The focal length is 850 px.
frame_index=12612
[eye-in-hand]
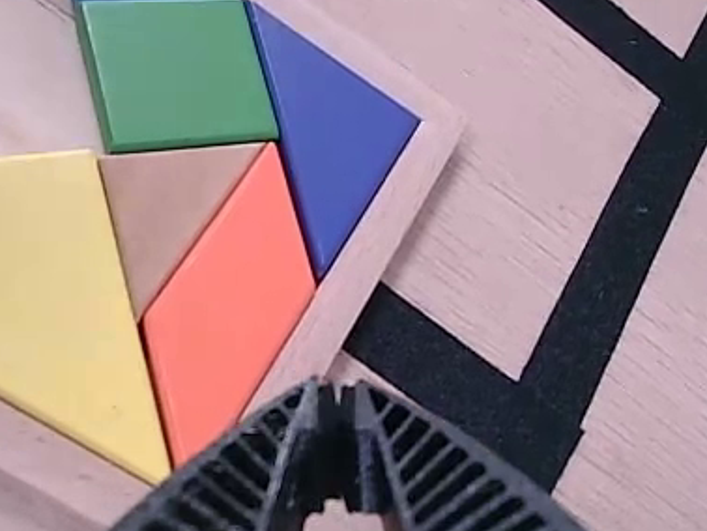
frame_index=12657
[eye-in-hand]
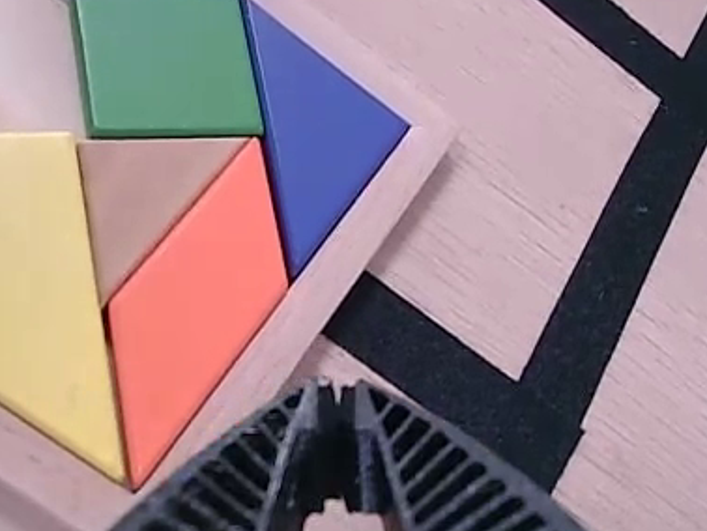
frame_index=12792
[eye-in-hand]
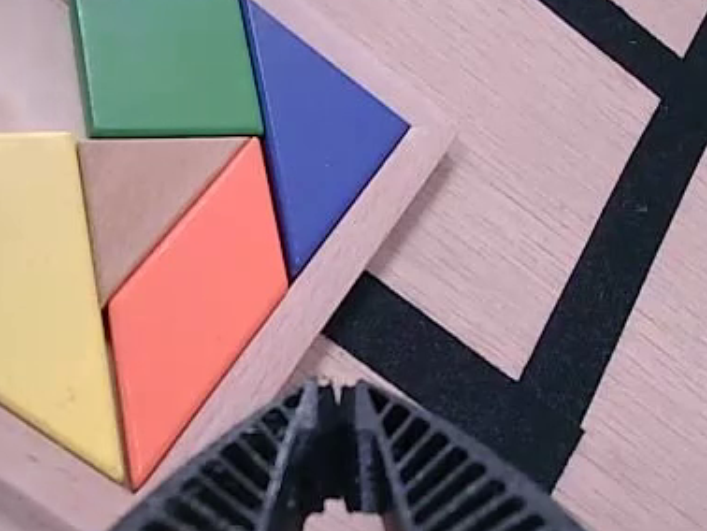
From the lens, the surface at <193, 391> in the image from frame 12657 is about 6.4in away.
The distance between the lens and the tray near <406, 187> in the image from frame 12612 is 7.7in.
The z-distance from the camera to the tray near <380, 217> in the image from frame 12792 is 7.5in.
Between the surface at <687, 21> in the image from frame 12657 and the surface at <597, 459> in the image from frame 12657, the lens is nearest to the surface at <597, 459> in the image from frame 12657.
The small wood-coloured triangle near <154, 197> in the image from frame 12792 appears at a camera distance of 6.8in.
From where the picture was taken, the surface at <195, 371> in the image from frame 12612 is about 6.4in away.
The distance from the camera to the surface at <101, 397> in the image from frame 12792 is 6.2in.
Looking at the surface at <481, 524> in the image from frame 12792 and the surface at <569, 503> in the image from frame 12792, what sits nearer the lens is the surface at <481, 524> in the image from frame 12792.
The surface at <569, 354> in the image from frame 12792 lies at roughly 7.9in from the camera.
